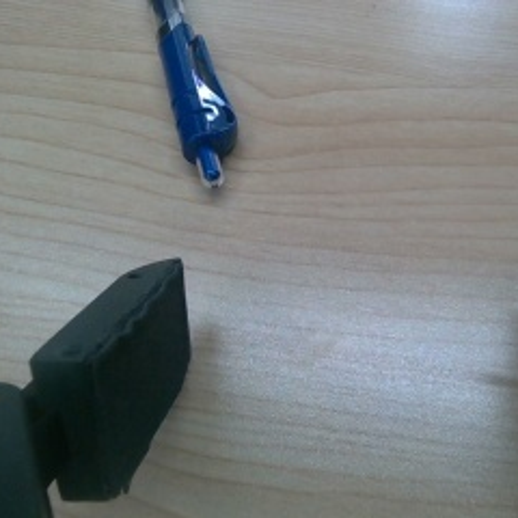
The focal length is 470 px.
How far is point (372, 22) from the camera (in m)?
0.157
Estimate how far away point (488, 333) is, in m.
0.107
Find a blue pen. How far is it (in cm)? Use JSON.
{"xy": [201, 106], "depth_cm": 12.8}
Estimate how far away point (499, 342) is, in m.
0.106
